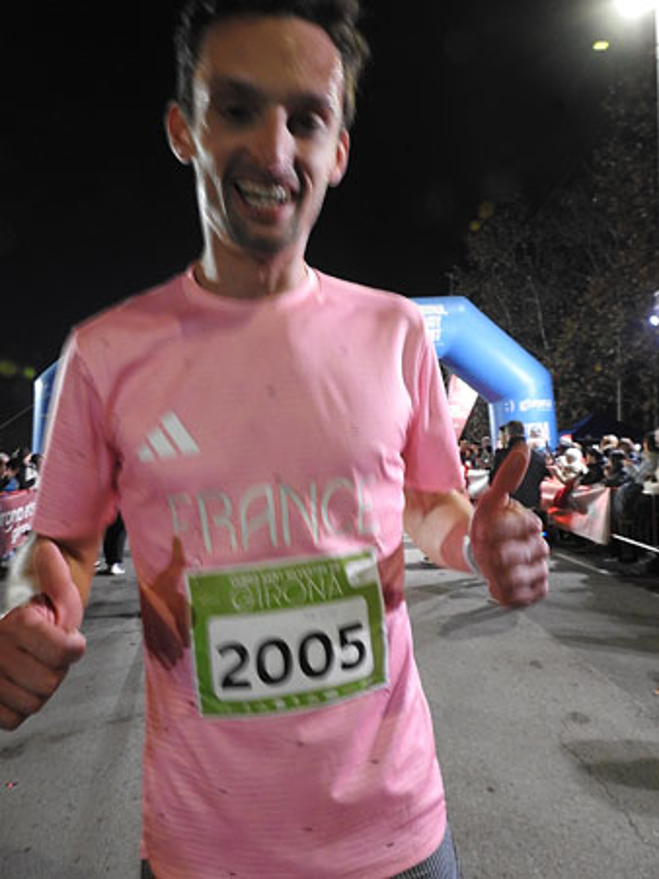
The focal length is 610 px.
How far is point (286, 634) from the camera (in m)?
0.655
